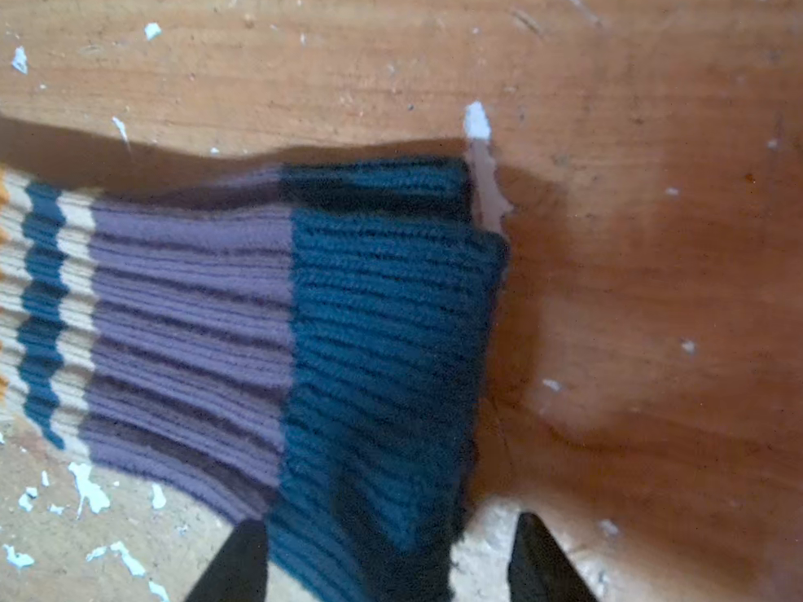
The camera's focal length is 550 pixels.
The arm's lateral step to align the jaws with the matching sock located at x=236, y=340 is 1.4 inches to the left.
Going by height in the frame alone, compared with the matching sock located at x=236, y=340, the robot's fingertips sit lower.
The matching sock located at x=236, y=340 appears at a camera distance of 5.0 inches.
